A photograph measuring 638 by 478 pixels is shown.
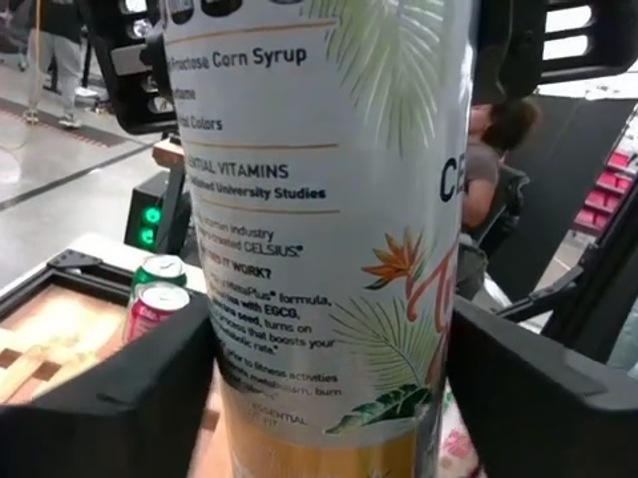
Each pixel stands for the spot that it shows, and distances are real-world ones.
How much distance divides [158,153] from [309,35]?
1662mm

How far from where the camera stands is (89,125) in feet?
15.407

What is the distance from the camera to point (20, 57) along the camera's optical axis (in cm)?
524.9

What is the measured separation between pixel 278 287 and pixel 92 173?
3.940 m

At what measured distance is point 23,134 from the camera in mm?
3745

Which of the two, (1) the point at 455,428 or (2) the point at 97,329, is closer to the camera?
(1) the point at 455,428

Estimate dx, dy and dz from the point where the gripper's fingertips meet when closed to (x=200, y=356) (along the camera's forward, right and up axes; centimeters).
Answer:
(-2.4, -2.7, -0.4)

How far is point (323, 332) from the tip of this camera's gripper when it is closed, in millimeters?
36

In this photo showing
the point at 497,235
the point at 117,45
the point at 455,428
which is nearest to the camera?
the point at 117,45

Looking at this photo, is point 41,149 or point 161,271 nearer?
point 161,271

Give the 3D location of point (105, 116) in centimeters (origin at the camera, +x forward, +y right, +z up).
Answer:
(511.5, -262.7, 151.2)

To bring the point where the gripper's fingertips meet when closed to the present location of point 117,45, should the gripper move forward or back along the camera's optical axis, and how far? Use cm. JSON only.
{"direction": "forward", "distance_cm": 4.6}

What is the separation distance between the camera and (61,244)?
2353 millimetres

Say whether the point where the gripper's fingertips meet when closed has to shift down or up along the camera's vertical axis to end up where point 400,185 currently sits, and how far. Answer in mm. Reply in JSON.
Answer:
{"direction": "up", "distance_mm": 28}

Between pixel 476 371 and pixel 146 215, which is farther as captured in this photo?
pixel 146 215

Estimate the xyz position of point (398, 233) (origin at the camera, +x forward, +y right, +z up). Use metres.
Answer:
(0.071, 0.013, 0.001)

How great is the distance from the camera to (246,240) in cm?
7.2

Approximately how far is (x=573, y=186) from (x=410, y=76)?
3578 millimetres

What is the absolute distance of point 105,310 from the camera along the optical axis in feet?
1.975

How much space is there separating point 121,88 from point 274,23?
12.5cm

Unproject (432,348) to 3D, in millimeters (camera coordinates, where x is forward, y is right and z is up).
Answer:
(82, 21, -21)

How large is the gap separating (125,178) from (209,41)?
3.921 metres

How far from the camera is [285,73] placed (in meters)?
0.061

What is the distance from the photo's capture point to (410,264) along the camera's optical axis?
2.89 inches

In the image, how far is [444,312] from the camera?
0.274 feet

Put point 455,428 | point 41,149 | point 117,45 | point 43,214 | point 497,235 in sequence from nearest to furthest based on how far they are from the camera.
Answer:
point 117,45 → point 455,428 → point 497,235 → point 43,214 → point 41,149

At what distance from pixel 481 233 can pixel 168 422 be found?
223.7cm
